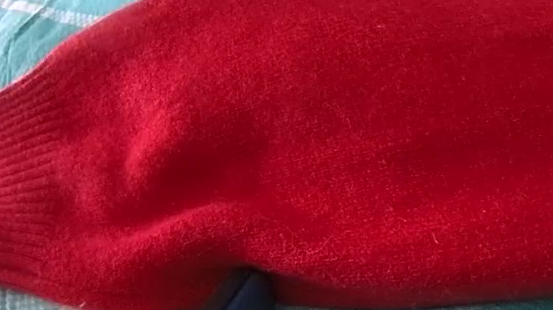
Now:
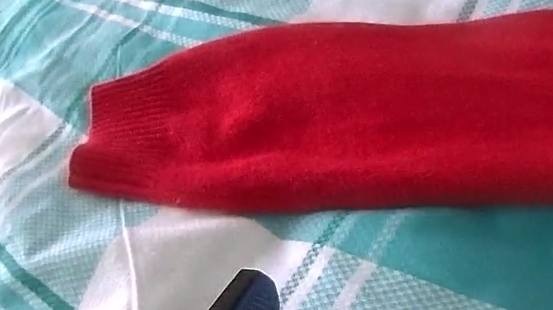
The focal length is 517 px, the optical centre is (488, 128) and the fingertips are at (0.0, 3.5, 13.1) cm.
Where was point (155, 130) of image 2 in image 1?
[40, 172]
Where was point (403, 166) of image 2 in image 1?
[448, 232]
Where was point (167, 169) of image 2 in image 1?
[58, 243]
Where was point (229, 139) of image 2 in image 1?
[140, 186]
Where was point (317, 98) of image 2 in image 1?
[271, 102]
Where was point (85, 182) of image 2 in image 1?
out of view
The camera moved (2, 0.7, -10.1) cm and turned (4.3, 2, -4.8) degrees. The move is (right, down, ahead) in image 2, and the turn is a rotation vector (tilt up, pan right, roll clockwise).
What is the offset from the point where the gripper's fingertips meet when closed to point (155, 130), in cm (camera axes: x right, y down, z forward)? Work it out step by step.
In image 1: (40, 172)
Lens distortion: too large to triangulate
Depth by eye ≈ 20.1 cm
Right of the camera ≈ -15.3 cm
Down from the camera ≈ 0.1 cm
From the fingertips = (right, down, depth) − fingertips = (-15.3, 0.1, 20.1) − (0.0, 3.5, 13.1) = (-15.3, -3.4, 7.0) cm
Is that point where the fingertips would close? no
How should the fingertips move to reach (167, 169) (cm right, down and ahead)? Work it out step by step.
In image 1: (58, 243)
Lens distortion: too large to triangulate
Depth by eye ≈ 18.9 cm
Right of the camera ≈ -13.7 cm
Down from the camera ≈ 1.8 cm
From the fingertips = (right, down, depth) − fingertips = (-13.7, 1.8, 18.9) − (0.0, 3.5, 13.1) = (-13.7, -1.7, 5.8) cm
Is that point where the fingertips would close? no
